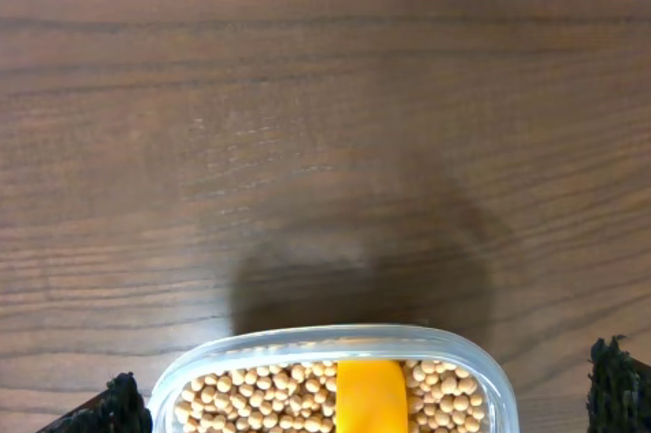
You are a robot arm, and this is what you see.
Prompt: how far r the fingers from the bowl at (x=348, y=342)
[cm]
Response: about 8.9 cm

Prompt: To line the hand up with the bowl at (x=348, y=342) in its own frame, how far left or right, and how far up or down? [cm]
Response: left: 0.2 cm; down: 4.2 cm

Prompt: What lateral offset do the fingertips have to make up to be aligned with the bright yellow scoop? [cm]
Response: right: 0.9 cm

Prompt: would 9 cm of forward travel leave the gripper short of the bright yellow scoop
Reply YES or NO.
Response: NO

